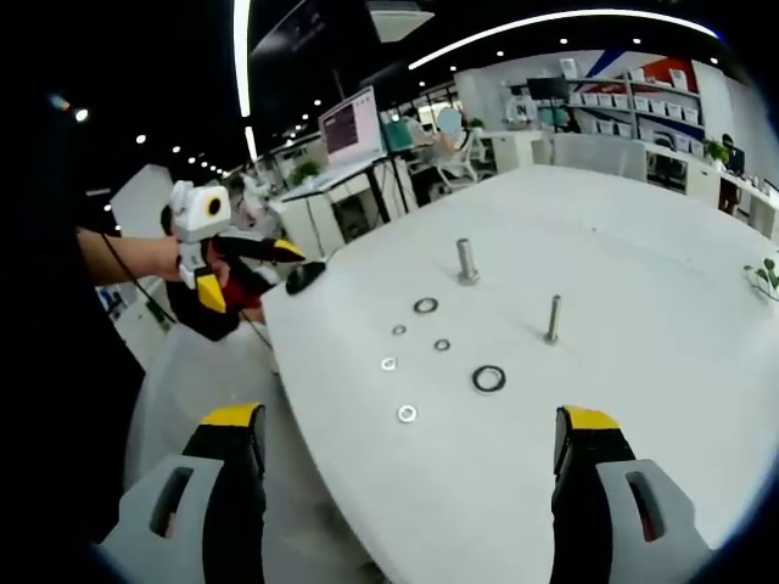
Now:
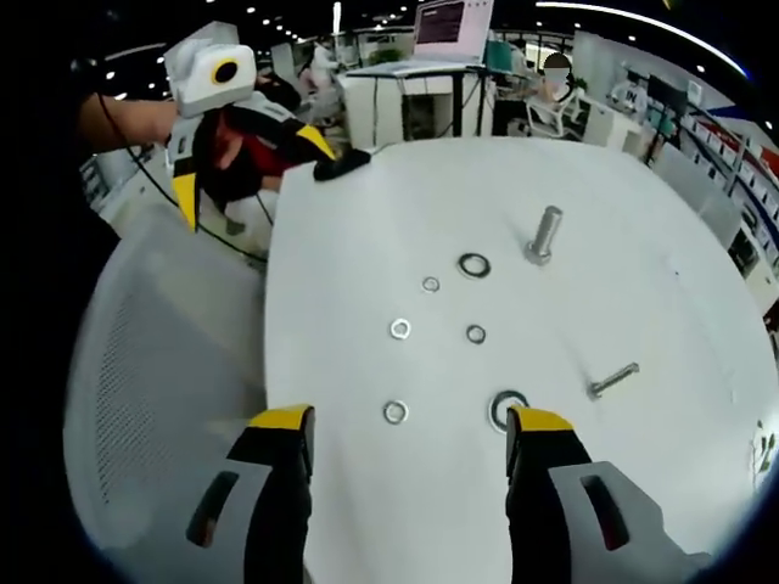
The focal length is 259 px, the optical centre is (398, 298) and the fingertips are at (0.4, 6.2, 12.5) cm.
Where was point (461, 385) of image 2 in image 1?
[445, 377]
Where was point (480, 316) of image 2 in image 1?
[441, 333]
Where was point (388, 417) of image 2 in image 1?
[402, 419]
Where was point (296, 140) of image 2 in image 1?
[275, 251]
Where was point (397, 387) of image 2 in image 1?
[400, 399]
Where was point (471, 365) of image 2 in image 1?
[447, 363]
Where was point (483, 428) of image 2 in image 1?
[474, 397]
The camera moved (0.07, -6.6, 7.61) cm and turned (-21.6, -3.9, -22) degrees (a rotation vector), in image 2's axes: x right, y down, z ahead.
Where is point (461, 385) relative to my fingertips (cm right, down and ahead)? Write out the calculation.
Match in image 1: (445, 377)
Lens distortion: small
Corrected for the turn = (445, 377) rotated by (21.6, 3.9, 22) degrees = (447, 294)
Parallax in y = 294 - 385 = -91 px
Pixels from centre = 294 - 298 = -4 px
Depth = (focal length × move down - pixels from centre × move ahead) / parallax = (259 × (-6.6) - (-4) × 7.61) / (-91) = (-1709.4 - (-30.44)) / (-91) = -1678.96 / (-91) = 18.5 cm
Right of the camera ≈ 4.8 cm
Down from the camera ≈ 6.6 cm
From the fingertips = (right, down, depth) - fingertips = (4.8, 6.6, 18.5) - (0.4, 6.2, 12.5) = (4.4, 0.4, 6.0) cm
Between the fingers? no
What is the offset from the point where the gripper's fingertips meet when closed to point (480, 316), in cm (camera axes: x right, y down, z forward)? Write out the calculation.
Match in image 1: (441, 333)
Lens distortion: small
Corrected for the turn = (441, 333) rotated by (21.6, 3.9, 22) degrees = (462, 254)
Parallax in y = 254 - 316 = -62 px
Pixels from centre = 254 - 298 = -44 px
Depth = (focal length × move down - pixels from centre × move ahead) / parallax = (259 × (-6.6) - (-44) × 7.61) / (-62) = (-1709.4 - (-334.84)) / (-62) = -1374.56 / (-62) = 22.2 cm
Right of the camera ≈ 7.3 cm
Down from the camera ≈ 1.7 cm
From the fingertips = (right, down, depth) - fingertips = (7.3, 1.7, 22.2) - (0.4, 6.2, 12.5) = (6.9, -4.5, 9.7) cm
Between the fingers? no
